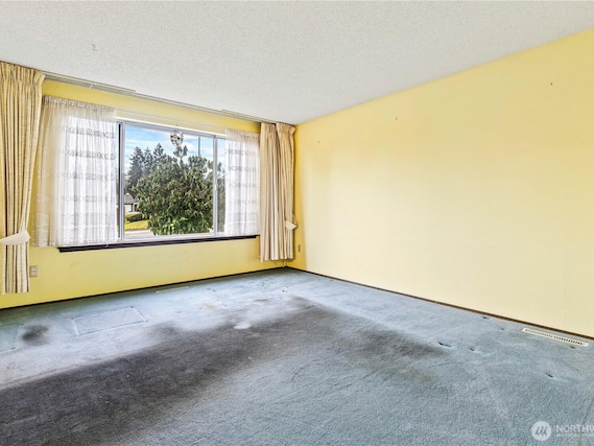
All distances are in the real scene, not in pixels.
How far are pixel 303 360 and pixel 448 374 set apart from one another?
0.97m

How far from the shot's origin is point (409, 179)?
13.0ft

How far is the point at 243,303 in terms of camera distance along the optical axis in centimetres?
372

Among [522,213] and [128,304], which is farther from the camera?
[128,304]

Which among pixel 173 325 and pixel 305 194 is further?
pixel 305 194

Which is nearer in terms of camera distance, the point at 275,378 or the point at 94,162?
the point at 275,378

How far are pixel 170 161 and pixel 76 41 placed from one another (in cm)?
201

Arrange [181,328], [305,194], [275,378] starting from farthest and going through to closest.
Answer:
[305,194], [181,328], [275,378]

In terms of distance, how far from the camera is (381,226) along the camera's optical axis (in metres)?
4.29

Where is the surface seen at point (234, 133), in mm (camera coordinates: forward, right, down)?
(5056, -981, -1403)

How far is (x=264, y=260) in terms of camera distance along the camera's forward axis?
17.6 ft

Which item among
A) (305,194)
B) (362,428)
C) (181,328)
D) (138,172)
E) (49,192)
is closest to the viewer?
(362,428)

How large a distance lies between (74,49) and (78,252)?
85.8 inches

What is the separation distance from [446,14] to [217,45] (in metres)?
1.84

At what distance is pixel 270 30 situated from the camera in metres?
2.61

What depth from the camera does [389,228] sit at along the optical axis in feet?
13.8

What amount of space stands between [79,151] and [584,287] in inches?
203

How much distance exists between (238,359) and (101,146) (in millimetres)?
3069

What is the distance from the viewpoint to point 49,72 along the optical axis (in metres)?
3.35

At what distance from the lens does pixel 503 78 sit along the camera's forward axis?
3133 millimetres

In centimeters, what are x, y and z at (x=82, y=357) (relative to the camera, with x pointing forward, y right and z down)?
(238, -158, 100)

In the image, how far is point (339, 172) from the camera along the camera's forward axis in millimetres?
4852

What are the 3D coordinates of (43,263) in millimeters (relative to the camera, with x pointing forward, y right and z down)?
(3581, -2830, 455)
